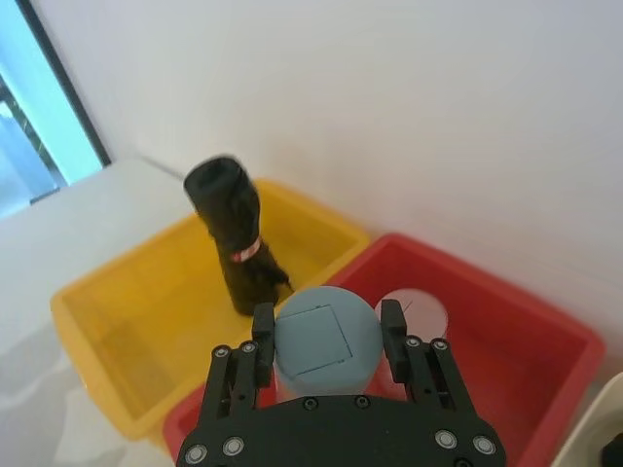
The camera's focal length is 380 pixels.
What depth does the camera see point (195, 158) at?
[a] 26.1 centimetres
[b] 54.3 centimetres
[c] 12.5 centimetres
b
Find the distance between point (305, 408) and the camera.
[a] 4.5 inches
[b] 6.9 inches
a
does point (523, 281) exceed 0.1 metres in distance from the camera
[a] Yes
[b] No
a
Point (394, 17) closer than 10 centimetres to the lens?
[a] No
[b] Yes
a
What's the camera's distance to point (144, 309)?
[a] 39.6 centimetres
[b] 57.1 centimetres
a
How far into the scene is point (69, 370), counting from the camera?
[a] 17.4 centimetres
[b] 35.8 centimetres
b
